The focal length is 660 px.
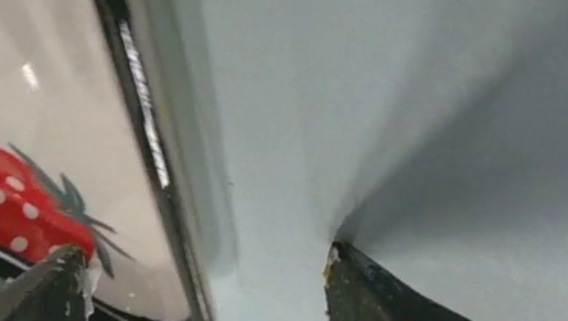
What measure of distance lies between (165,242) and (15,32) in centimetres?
7.0

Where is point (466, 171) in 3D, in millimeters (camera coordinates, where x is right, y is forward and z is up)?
(30, 111, -2)

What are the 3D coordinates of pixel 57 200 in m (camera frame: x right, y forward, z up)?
(-0.074, 0.205, -0.013)

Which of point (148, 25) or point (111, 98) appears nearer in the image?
point (148, 25)

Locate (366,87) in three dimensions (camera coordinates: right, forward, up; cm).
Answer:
(1.3, 10.8, 1.2)

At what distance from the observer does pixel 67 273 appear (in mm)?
116

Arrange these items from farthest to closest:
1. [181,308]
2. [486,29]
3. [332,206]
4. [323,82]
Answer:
[181,308]
[332,206]
[323,82]
[486,29]

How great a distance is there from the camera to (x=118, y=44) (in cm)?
11.8

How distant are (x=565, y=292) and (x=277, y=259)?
0.230ft

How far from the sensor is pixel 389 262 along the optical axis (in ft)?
0.476

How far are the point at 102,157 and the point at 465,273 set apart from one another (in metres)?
0.091

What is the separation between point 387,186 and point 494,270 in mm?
26

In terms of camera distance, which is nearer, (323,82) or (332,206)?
(323,82)

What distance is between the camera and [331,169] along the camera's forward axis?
12.9 centimetres

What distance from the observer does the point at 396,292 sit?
0.111 m

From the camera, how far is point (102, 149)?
16.3 cm

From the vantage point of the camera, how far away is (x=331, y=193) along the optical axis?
136 millimetres

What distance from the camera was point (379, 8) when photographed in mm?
94

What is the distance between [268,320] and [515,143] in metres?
0.124

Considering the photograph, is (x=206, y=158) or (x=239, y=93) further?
(x=206, y=158)

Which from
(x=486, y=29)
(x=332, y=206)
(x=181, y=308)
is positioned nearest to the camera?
(x=486, y=29)

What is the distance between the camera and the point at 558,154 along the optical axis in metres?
0.100

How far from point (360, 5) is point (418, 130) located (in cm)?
2.5
